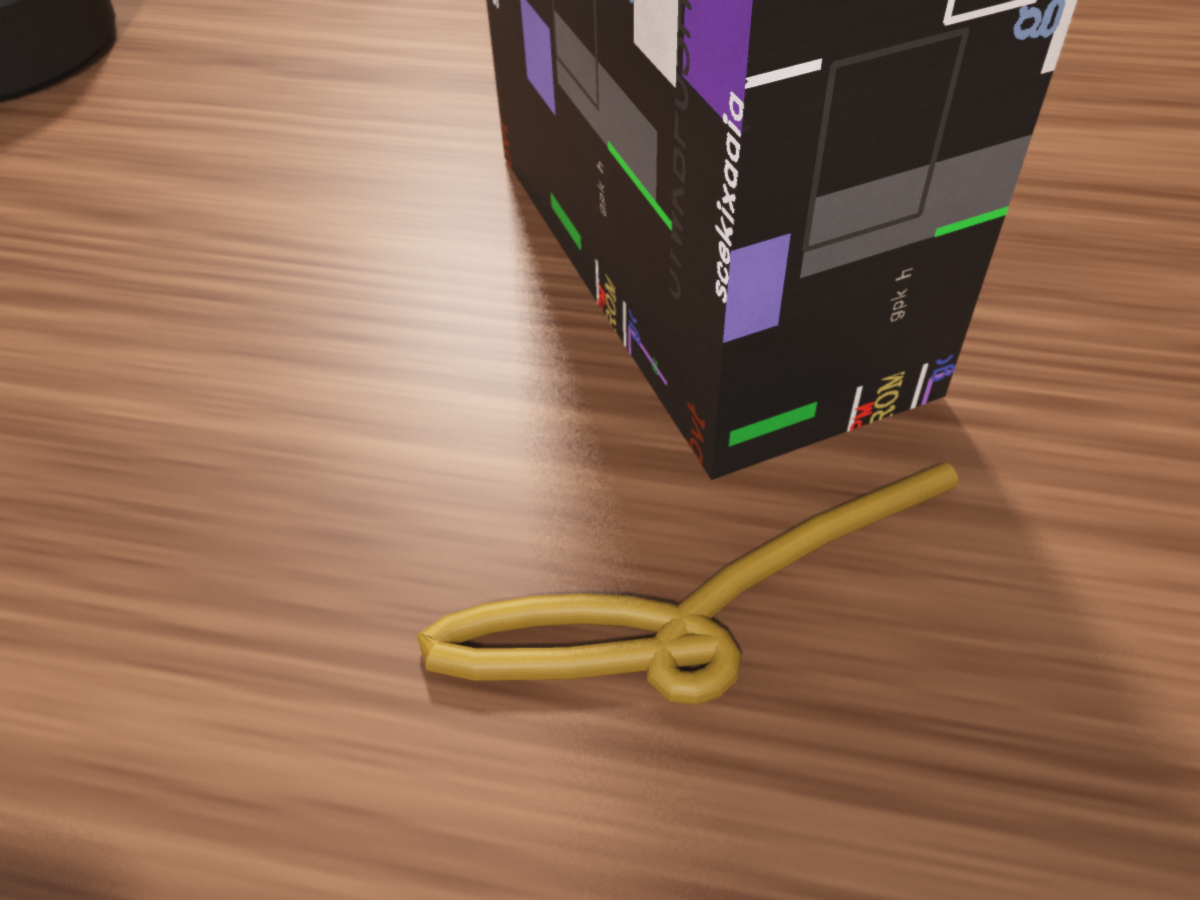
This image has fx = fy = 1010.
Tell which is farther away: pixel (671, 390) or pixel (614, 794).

pixel (671, 390)

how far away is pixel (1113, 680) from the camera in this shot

about 197 mm

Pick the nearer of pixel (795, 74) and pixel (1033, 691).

pixel (795, 74)

